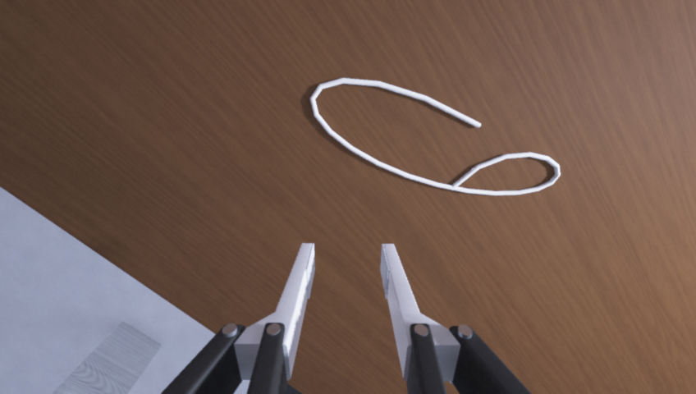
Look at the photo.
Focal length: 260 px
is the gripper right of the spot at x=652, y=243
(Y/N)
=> N.
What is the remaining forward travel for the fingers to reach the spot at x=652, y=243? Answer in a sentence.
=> Counting only the direction the gripper points, the spot at x=652, y=243 is ahead of the jaw tips by 8.7 centimeters.
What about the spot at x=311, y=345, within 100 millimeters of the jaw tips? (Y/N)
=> N.
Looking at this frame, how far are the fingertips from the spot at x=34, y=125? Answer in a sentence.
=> The gap between the jaw tips and the spot at x=34, y=125 is about 25.9 centimeters.
